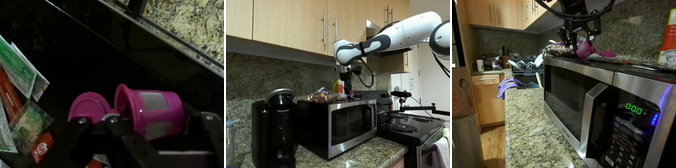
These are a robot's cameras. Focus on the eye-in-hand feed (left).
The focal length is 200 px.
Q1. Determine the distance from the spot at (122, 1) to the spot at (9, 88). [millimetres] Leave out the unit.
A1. 332

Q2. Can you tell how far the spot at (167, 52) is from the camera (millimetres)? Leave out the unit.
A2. 177

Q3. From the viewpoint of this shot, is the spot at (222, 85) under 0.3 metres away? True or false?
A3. True

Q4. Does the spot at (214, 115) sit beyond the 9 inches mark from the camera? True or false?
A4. False

